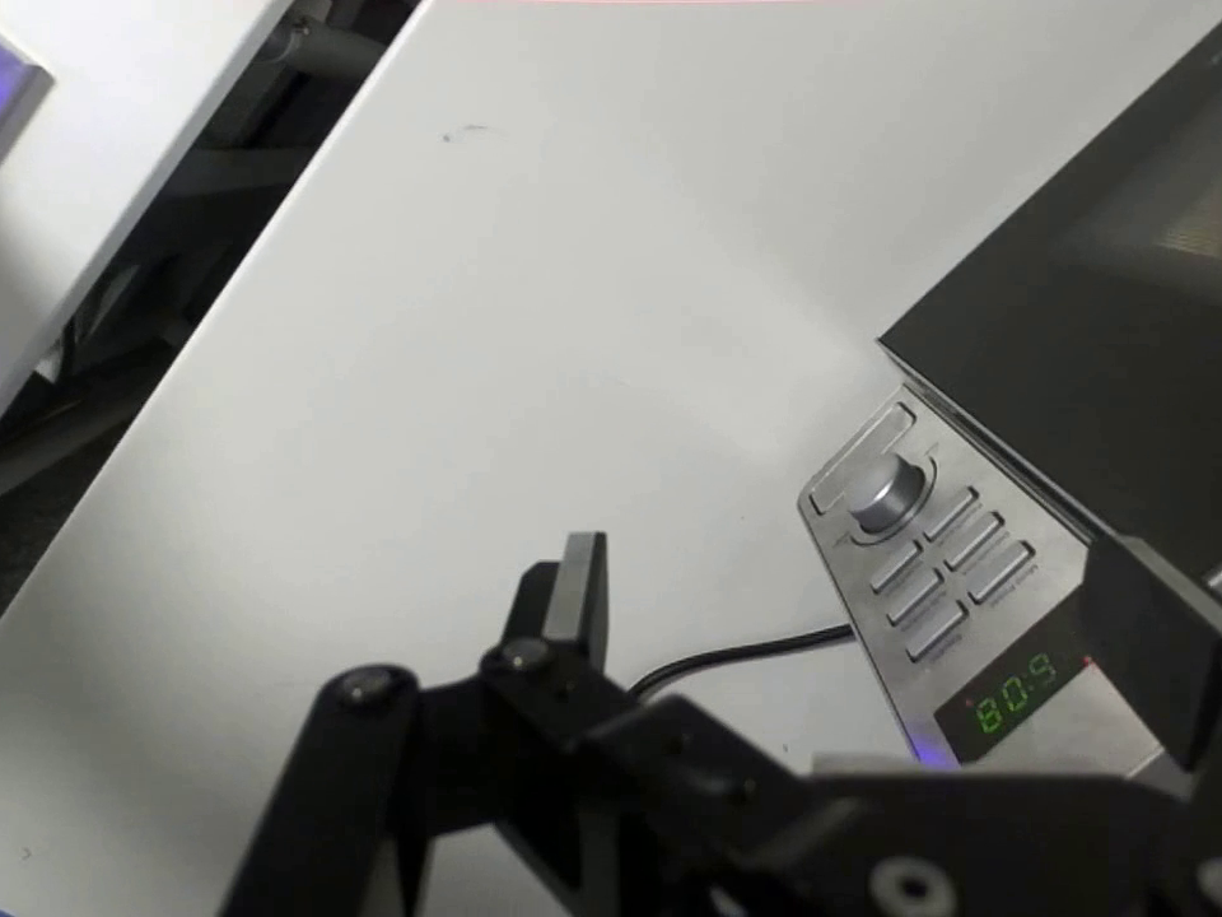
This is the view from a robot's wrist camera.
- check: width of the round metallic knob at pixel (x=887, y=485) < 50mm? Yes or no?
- Yes
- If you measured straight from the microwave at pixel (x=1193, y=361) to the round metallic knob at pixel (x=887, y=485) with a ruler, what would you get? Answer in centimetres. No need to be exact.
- Roughly 12cm in a straight line.
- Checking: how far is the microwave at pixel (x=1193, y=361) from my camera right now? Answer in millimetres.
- It's 232mm away.
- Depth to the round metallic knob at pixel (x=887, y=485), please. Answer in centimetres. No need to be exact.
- I'd say 34cm.
